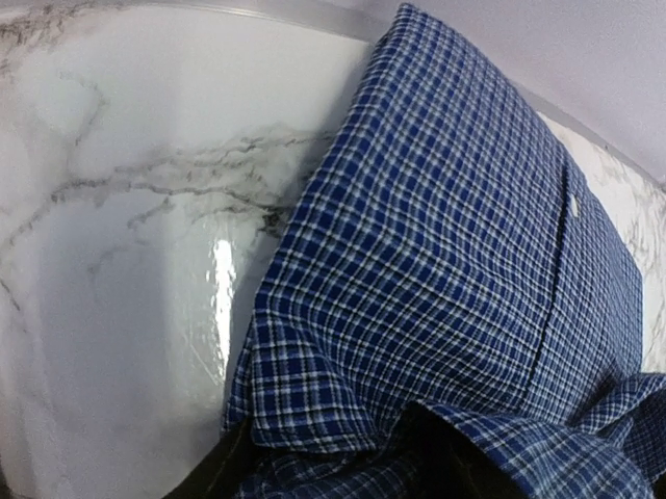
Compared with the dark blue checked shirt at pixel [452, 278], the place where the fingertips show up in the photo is lower.
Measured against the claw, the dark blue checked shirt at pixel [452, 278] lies right.
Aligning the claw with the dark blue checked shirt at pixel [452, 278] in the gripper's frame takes 3.6 cm to the right and 3.3 cm up.
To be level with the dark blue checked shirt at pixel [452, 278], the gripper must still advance 3.8 cm.
